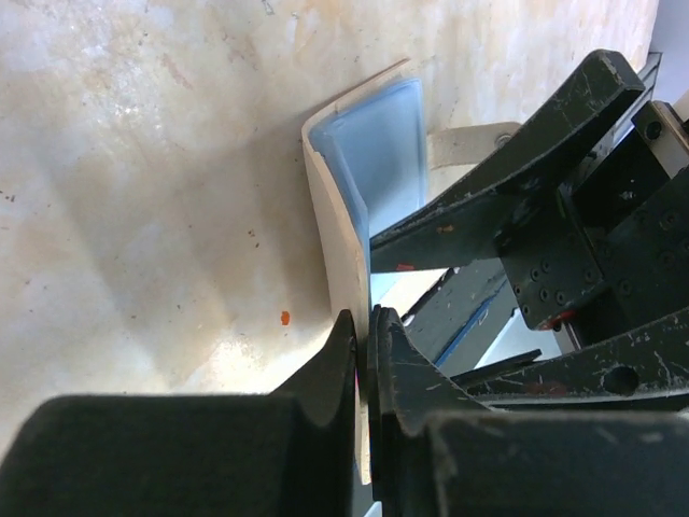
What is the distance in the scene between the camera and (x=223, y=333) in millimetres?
177

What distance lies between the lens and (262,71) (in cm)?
15.5

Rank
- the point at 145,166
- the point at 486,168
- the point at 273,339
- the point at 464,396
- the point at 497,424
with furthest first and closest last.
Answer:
the point at 273,339, the point at 486,168, the point at 145,166, the point at 464,396, the point at 497,424

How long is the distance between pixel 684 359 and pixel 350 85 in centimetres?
14.7

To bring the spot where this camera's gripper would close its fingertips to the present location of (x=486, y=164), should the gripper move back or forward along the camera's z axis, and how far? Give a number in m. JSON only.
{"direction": "forward", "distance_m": 0.019}

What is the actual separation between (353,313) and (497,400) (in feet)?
0.167

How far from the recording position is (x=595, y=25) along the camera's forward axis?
385mm

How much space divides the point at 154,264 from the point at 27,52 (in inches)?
2.50

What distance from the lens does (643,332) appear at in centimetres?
12.1

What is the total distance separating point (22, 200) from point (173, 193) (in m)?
0.039

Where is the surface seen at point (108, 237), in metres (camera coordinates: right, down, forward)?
(-0.066, -0.006, 0.134)

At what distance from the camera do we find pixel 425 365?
0.099m

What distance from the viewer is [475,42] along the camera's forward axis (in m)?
0.248

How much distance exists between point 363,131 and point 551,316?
0.354 ft

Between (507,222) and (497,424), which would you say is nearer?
(497,424)

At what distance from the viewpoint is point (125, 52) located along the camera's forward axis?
4.83 inches

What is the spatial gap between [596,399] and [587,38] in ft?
1.205

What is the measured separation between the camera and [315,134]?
17.8 centimetres

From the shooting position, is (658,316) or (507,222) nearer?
(658,316)

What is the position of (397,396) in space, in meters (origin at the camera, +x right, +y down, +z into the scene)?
(0.009, 0.024, 0.081)

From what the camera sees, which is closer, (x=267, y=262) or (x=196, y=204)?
(x=196, y=204)

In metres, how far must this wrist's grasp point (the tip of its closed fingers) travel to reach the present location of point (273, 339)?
0.065

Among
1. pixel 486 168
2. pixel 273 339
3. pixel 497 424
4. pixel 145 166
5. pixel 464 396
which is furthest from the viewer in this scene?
pixel 273 339

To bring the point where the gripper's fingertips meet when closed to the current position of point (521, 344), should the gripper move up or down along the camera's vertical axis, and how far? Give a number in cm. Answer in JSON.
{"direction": "down", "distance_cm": 7.1}

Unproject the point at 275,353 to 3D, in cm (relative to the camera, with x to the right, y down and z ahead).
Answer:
(-3.0, 4.1, 20.3)

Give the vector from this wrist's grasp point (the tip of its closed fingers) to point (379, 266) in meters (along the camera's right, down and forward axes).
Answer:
(0.006, -0.016, 0.044)

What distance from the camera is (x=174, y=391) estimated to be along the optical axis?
168mm
